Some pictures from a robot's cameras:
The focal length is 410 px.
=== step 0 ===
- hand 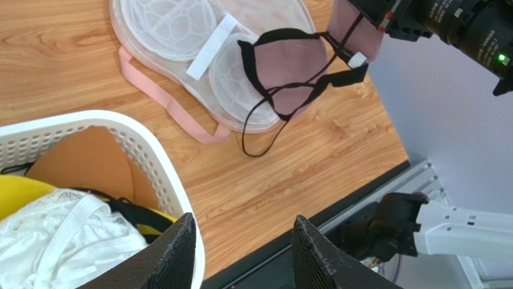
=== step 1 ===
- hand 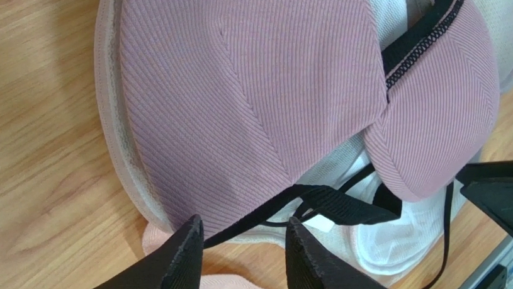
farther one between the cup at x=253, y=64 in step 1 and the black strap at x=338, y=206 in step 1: black strap
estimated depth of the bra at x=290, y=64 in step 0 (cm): 54.7
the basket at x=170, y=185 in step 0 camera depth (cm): 45.9
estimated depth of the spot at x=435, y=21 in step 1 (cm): 21.5
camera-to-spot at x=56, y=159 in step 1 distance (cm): 16.0
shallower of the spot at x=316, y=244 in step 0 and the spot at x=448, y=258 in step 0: spot at x=316, y=244 in step 0
